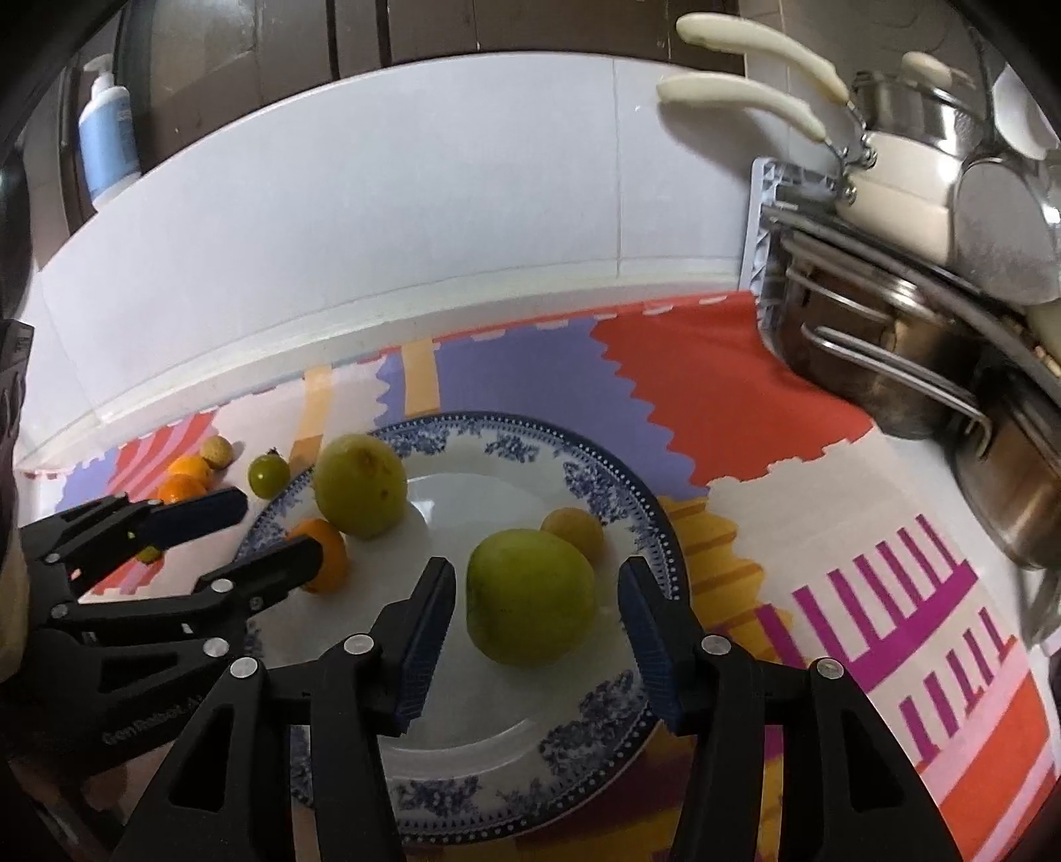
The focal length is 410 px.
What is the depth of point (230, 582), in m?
0.092
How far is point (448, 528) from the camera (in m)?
0.192
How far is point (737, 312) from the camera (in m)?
0.313
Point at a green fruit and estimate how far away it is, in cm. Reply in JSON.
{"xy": [530, 596], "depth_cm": 11.2}
